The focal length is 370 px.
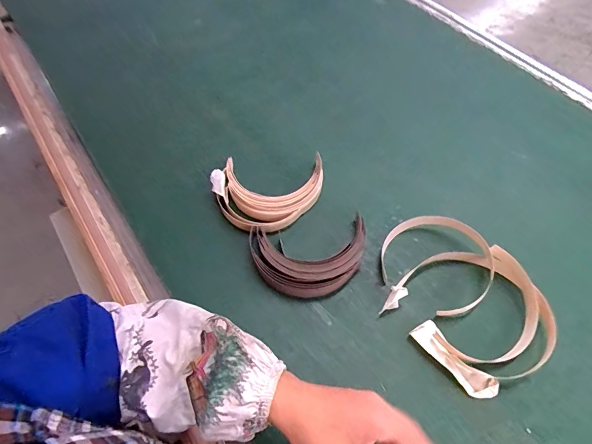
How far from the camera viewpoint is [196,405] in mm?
312

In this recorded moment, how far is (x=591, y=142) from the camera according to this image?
618 mm

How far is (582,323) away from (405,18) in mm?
711

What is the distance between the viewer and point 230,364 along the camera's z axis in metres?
0.30

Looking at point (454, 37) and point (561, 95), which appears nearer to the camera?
point (561, 95)

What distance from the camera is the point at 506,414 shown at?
42.7 centimetres

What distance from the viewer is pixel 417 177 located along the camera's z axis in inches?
24.79

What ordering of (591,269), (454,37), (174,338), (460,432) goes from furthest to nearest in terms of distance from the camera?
(454,37), (591,269), (460,432), (174,338)

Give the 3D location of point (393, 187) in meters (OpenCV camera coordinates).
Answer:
(0.167, -0.059, 0.627)

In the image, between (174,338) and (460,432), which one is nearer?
(174,338)

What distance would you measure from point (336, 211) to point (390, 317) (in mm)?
191

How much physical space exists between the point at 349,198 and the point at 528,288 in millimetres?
283

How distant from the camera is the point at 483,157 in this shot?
631mm

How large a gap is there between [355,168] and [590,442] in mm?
474

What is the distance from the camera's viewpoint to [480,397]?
1.431 feet

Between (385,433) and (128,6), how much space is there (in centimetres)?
73.0

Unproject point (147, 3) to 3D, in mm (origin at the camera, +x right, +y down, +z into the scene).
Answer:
(-267, -393, 661)

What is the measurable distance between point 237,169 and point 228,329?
0.39 m

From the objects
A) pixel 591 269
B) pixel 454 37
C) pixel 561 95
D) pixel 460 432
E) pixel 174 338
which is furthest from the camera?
pixel 454 37

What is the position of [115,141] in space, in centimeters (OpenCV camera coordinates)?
(-55.7, -25.0, 113.4)

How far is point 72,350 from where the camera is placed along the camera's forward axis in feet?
0.95

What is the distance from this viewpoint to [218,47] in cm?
90.4
